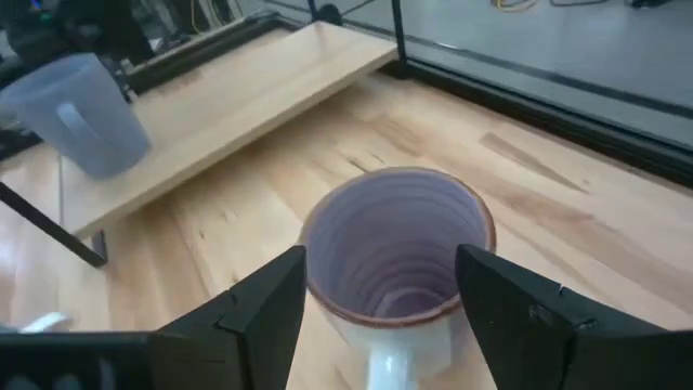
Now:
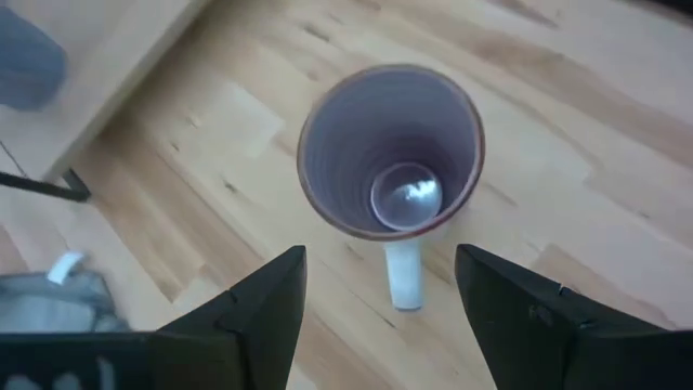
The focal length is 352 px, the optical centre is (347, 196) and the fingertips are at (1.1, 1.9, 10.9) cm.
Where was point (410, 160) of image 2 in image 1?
[424, 287]
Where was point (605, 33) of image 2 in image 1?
[636, 204]
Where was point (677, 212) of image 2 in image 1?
out of view
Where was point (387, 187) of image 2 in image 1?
[395, 310]
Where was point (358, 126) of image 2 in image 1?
[374, 224]
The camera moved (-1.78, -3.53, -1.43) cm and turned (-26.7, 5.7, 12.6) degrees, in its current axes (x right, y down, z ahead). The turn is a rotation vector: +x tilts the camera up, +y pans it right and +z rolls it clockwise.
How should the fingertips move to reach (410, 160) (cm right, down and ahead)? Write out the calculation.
In image 1: (424, 287)
Lens distortion: small
Corrected for the turn = (424, 287) rotated by (26.7, -5.7, -12.6) degrees = (387, 106)
Disparity in y = 106 - 160 = -54 px
Pixels from centre = 106 - 196 = -90 px
Depth = (focal length * move down - pixels from centre * move ahead) / disparity = (352 * (-3.53) - (-90) * (-1.43)) / (-54) = (-1242.56 - 128.7) / (-54) = -1371.26 / (-54) = 25.4 cm
Right of the camera = (x - centre x) * depth / focal length = (410 - 347) * 25.4 / 352 = 4.5 cm
Down from the camera = (y - centre y) * depth / focal length = (160 - 196) * 25.4 / 352 = -2.6 cm
From the fingertips = (right, down, depth) - fingertips = (4.5, -2.6, 25.4) - (1.1, 1.9, 10.9) = (3.4, -4.5, 14.5) cm
Between the fingers? no
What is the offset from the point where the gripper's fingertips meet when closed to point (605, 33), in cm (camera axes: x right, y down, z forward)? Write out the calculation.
In image 1: (636, 204)
Lens distortion: small
Corrected for the turn = (636, 204) rotated by (26.7, -5.7, -12.6) degrees = (594, -32)
Disparity in y = -32 - 33 = -65 px
Pixels from centre = -32 - 196 = -228 px
Depth = (focal length * move down - pixels from centre * move ahead) / disparity = (352 * (-3.53) - (-228) * (-1.43)) / (-65) = (-1242.56 - 326.04) / (-65) = -1568.6 / (-65) = 24.1 cm
Right of the camera: about 17.9 cm
Down from the camera: about -11.4 cm
From the fingertips = (right, down, depth) - fingertips = (17.9, -11.4, 24.1) - (1.1, 1.9, 10.9) = (16.8, -13.3, 13.2) cm
Between the fingers? no
